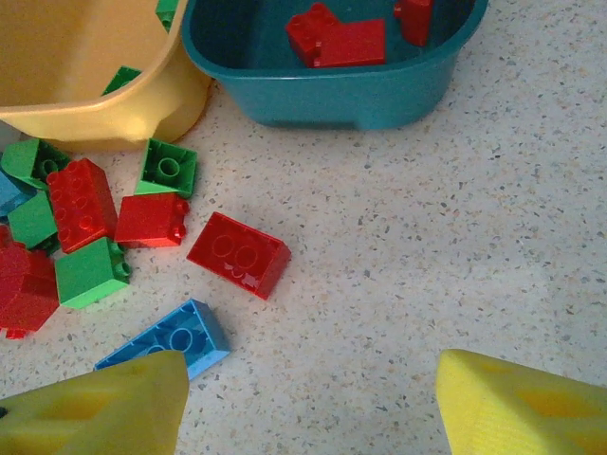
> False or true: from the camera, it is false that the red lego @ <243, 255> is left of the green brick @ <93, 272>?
true
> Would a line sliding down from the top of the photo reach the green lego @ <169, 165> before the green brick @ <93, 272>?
yes
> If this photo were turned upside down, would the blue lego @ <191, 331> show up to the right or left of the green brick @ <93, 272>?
left
